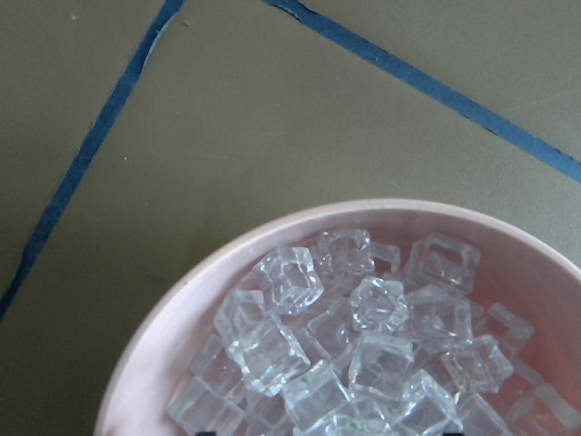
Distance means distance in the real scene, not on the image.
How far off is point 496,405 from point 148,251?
191mm

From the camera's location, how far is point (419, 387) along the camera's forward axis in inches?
6.96

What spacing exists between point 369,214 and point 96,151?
0.17m

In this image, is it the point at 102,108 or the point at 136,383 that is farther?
the point at 102,108

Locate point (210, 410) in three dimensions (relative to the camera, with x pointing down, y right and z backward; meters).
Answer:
(0.087, -0.037, -0.188)

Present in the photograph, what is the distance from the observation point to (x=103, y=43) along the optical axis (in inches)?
9.37

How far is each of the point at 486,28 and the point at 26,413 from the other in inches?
13.56

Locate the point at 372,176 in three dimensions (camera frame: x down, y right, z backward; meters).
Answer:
(-0.023, 0.046, -0.239)

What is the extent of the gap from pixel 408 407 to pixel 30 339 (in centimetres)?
21.1

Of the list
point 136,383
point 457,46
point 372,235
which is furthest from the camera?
point 457,46

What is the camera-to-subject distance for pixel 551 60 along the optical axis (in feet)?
0.78

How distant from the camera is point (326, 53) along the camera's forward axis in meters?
0.24

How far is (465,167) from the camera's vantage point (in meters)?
0.24

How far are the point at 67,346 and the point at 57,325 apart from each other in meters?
0.01

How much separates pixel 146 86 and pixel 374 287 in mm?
167

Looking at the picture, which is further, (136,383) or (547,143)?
(547,143)

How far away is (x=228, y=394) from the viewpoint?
0.19 meters

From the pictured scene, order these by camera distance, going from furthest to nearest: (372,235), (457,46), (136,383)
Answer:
1. (457,46)
2. (372,235)
3. (136,383)

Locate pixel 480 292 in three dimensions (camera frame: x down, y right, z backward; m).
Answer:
(0.034, 0.084, -0.186)

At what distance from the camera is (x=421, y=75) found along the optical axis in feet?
0.78

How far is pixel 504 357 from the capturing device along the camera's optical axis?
182 millimetres

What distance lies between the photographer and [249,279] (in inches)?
7.43

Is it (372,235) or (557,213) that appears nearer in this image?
(372,235)
